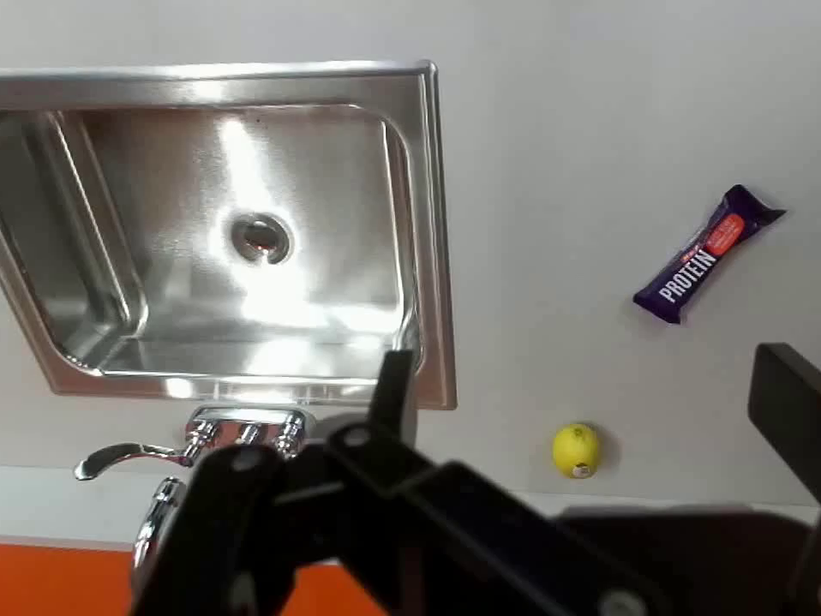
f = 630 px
Is a left pan the correct fix for the yellow lemon-like ball being off-centre? No
Does the yellow lemon-like ball fall inside the right half of the frame? Yes
